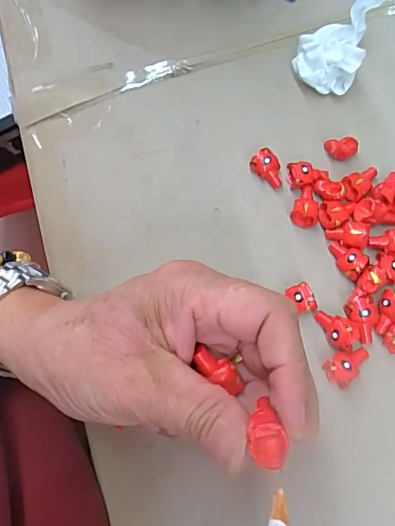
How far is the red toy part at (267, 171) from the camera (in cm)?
29.2
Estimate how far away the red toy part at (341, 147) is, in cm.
29.4
